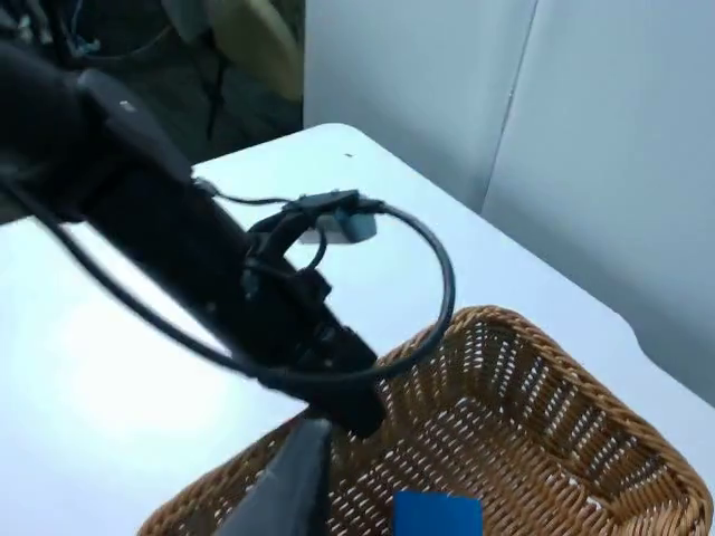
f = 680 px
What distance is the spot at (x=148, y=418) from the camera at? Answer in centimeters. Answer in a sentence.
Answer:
The z-distance from the camera to the spot at (x=148, y=418) is 56 cm.
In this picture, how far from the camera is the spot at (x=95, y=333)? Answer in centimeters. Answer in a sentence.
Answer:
Measured from the camera, the spot at (x=95, y=333) is 62 cm away.
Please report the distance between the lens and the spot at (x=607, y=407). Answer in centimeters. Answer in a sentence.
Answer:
Along the camera's viewing axis, the spot at (x=607, y=407) is 46 cm out.
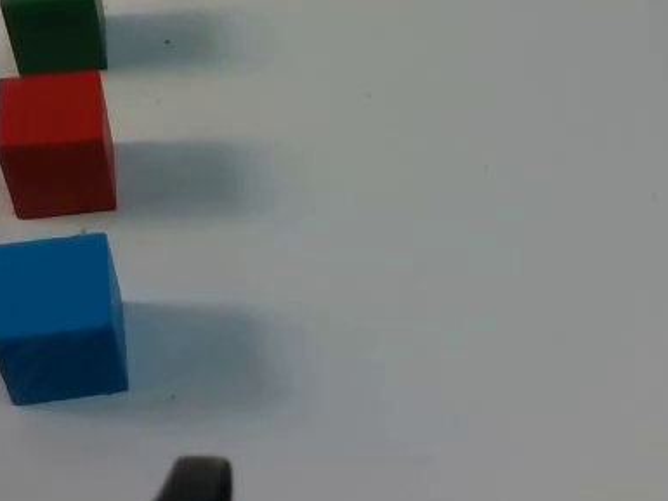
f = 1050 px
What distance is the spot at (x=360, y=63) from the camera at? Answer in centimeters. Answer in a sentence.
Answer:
The z-distance from the camera to the spot at (x=360, y=63) is 59 cm.
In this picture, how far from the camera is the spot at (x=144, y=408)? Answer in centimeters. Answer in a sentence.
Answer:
Measured from the camera, the spot at (x=144, y=408) is 44 cm away.
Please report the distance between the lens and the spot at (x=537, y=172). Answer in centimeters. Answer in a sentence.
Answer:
Along the camera's viewing axis, the spot at (x=537, y=172) is 54 cm out.
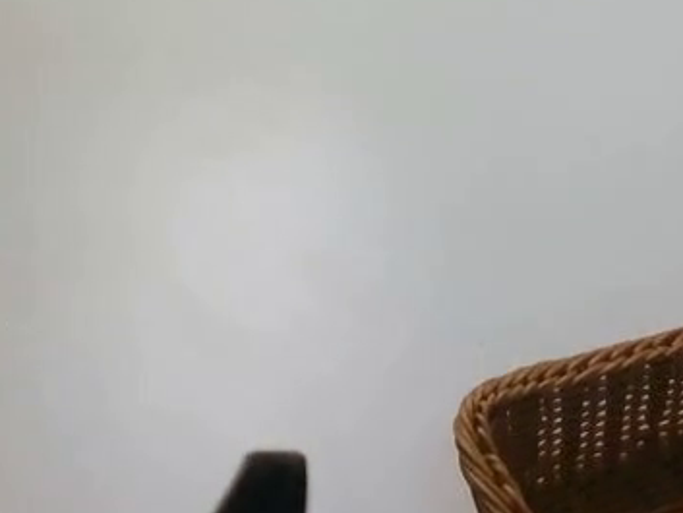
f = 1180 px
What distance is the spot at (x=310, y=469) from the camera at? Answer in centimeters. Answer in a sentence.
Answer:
The z-distance from the camera to the spot at (x=310, y=469) is 54 cm.
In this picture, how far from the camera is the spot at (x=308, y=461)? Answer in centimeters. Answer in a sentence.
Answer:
Measured from the camera, the spot at (x=308, y=461) is 55 cm away.
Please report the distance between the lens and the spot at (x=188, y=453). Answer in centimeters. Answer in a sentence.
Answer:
Along the camera's viewing axis, the spot at (x=188, y=453) is 54 cm out.
